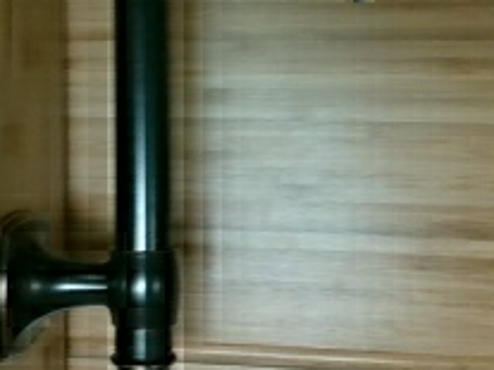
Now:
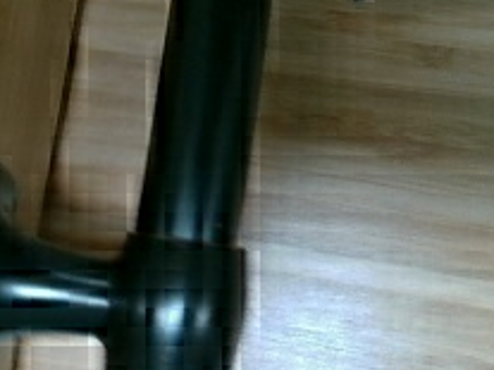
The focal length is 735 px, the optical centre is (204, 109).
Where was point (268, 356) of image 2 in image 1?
hidden
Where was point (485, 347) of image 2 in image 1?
[261, 270]
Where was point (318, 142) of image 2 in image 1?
hidden
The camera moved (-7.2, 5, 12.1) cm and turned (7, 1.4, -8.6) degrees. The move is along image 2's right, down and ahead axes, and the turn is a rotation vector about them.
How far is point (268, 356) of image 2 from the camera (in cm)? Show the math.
In image 1: hidden, so can't triangulate
Depth ≈ 20.5 cm
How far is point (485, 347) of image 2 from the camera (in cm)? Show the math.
In image 1: (261, 270)
Lens distortion: small
With the camera's turn undone = (261, 270) rotated by (-7, -1.4, 8.6) degrees = (212, 372)
Parallax in x = 212 − 485 = -273 px
Pixels from centre = 212 − 204 = 8 px
Depth = (focal length × move right − pixels from centre × move ahead) ÷ parallax = (735 × (-7.2) − 8 × 12.1) ÷ (-273) = (-5292 − 96.8) ÷ (-273) = -5388.8 ÷ (-273) = 19.7 cm
